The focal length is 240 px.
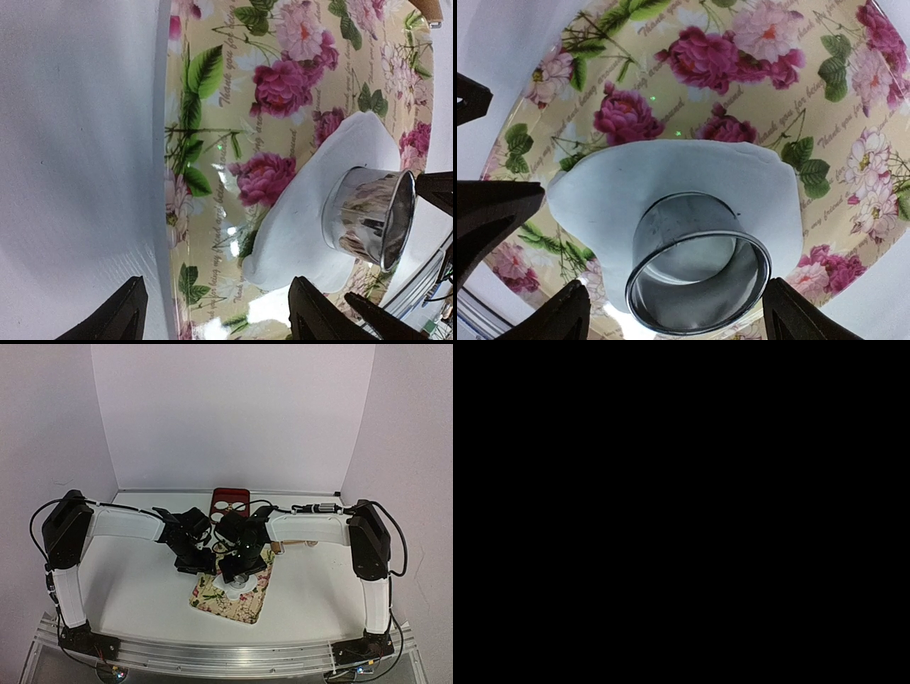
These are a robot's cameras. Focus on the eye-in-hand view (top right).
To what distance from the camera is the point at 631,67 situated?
0.11 metres

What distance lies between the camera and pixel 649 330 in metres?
0.16

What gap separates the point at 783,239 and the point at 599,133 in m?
0.11

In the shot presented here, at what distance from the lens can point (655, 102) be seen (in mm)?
114

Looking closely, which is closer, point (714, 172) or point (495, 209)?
point (495, 209)

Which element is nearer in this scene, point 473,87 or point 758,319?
point 473,87

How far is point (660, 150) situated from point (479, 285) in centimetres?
25.0

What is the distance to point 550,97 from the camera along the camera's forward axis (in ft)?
0.39

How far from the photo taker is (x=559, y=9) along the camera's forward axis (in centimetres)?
10.6

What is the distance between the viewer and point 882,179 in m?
0.11

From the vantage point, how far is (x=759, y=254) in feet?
0.31

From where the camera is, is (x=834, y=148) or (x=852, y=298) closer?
(x=834, y=148)

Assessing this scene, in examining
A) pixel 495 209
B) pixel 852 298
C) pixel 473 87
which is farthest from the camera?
pixel 852 298

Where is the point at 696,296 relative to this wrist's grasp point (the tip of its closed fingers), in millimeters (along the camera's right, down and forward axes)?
(7, 16, 25)

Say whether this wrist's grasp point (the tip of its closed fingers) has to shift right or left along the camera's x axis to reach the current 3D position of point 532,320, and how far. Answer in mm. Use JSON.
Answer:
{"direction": "left", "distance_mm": 49}

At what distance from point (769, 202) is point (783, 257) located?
0.125 ft

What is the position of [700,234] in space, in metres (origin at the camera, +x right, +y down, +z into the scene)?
(0.008, 0.024, 0.092)

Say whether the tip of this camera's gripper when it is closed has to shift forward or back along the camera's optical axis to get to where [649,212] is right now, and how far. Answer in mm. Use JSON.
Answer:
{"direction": "forward", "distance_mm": 26}

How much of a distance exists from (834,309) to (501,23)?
0.32m

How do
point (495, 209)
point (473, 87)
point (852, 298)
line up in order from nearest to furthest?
point (495, 209) < point (473, 87) < point (852, 298)

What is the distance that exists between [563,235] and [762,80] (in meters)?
0.15

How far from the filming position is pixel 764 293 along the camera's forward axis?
92mm

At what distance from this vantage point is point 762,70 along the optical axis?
10.5 centimetres

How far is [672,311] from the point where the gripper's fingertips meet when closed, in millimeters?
27

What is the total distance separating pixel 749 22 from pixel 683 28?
3.2 centimetres

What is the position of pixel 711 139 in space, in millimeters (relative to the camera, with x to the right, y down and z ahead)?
(16, -15, 116)

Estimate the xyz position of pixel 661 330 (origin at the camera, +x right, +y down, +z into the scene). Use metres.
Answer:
(-0.008, 0.077, 0.100)
